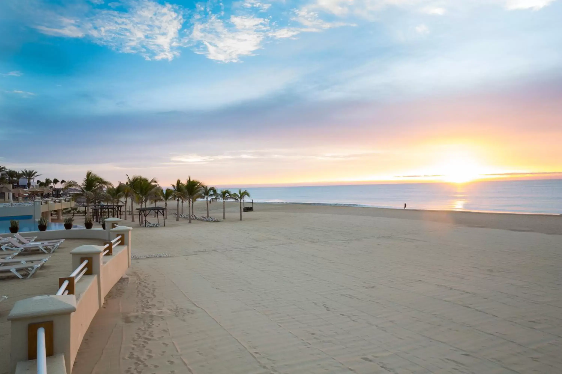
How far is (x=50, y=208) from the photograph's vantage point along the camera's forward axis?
2883cm

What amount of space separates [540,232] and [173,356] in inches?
841

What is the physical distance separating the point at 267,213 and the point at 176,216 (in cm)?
1037

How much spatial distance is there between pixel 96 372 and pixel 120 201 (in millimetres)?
36985

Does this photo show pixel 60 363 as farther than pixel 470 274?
No

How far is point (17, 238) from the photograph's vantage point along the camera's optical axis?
524 inches

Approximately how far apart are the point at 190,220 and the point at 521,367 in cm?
2941

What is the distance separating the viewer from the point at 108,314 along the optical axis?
249 inches

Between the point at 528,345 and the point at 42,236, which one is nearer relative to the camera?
the point at 528,345

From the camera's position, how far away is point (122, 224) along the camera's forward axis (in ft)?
88.8

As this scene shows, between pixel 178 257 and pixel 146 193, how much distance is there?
2175cm

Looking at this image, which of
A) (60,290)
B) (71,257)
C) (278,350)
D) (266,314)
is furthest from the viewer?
(71,257)

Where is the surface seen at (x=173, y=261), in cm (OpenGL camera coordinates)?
(-370, -258, -1181)

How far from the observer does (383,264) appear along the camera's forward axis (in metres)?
11.0

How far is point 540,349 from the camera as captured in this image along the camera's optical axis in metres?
5.06

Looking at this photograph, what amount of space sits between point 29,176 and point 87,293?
67.6 meters

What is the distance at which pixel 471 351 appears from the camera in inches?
196

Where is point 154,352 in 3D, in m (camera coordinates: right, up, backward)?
(-1.79, -2.35, -4.84)

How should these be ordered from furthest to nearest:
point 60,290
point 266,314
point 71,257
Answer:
point 71,257 → point 266,314 → point 60,290

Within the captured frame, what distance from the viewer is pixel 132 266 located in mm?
10758

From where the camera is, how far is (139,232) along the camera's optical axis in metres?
21.4

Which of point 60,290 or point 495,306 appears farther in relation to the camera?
point 495,306

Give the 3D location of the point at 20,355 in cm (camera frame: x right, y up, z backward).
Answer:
(-242, -157, -317)
